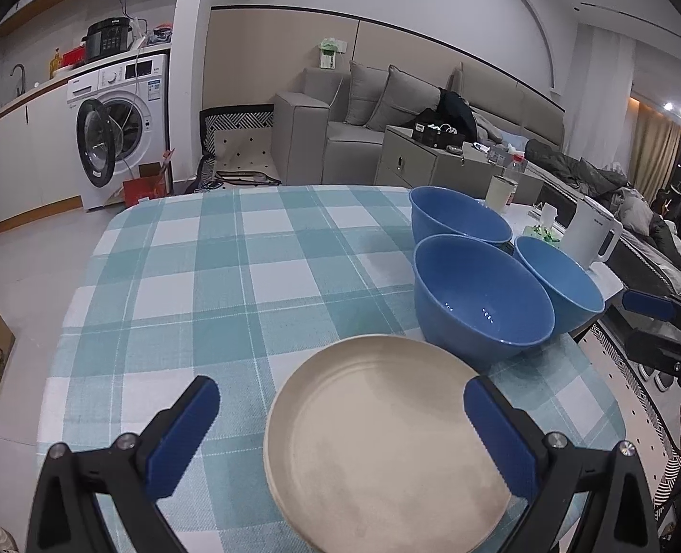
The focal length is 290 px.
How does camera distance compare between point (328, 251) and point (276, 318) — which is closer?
point (276, 318)

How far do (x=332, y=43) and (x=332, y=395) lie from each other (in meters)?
2.180

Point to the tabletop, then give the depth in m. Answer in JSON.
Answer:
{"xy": [211, 280], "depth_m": 0.337}

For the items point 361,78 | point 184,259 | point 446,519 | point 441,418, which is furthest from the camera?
point 361,78

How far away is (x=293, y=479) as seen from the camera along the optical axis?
172 mm

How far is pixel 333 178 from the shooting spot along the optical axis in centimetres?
152.9

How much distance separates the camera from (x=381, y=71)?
1602 millimetres

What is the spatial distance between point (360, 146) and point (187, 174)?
0.997 metres

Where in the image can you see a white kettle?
(593,233)

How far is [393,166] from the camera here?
1220mm

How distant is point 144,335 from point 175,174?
153.1 centimetres

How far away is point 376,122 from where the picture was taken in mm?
1701

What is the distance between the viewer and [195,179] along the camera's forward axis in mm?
1493

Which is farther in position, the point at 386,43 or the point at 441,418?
the point at 386,43

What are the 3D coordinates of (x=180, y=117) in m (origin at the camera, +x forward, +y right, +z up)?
(1.232, -0.856, 0.869)

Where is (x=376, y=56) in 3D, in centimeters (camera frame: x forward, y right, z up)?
(173.8, 26.4, 167.0)

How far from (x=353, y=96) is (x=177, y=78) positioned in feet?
3.648

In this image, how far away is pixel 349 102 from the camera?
1730mm

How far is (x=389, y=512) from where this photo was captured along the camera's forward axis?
162mm
